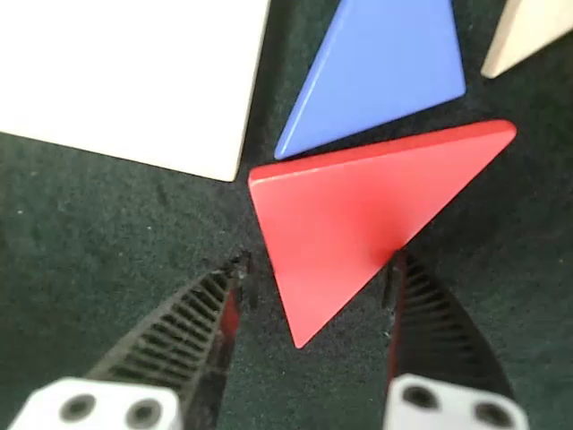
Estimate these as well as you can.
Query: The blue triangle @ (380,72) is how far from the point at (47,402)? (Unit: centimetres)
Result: ~9.3 centimetres
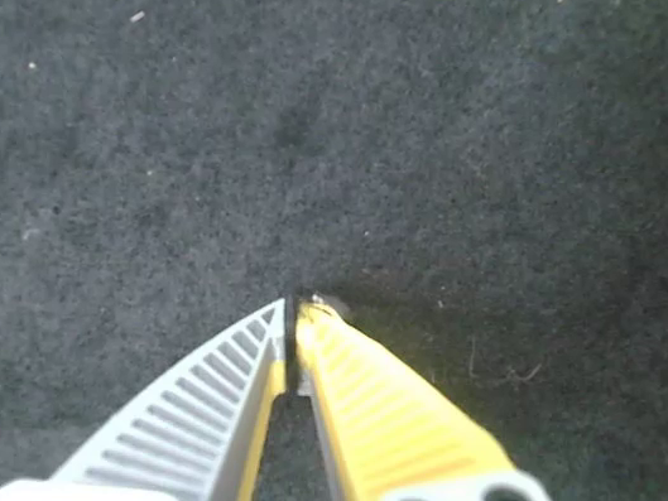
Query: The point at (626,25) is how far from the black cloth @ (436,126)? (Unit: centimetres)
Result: ~4.1 centimetres
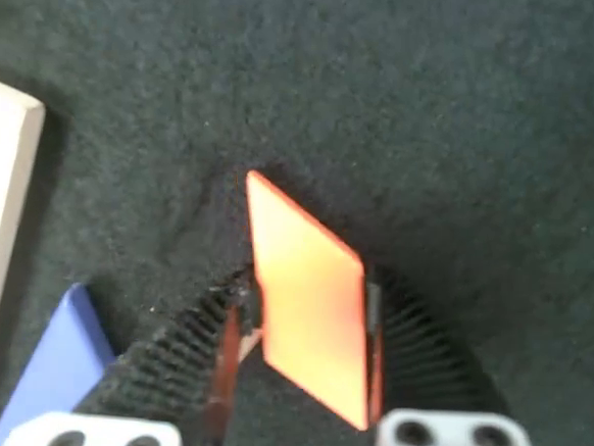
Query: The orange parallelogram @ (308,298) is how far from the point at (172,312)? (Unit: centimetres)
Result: ~3.8 centimetres
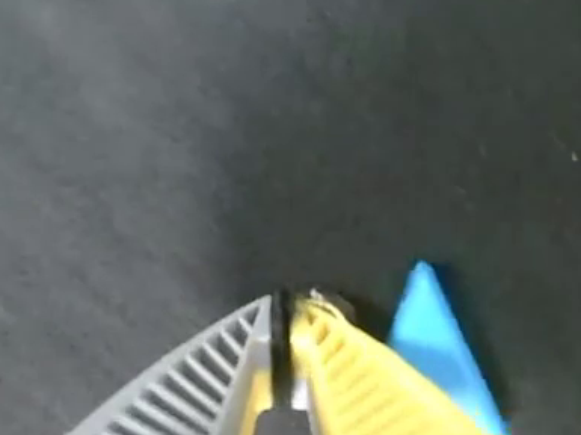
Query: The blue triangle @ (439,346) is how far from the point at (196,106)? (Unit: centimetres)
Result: ~5.8 centimetres
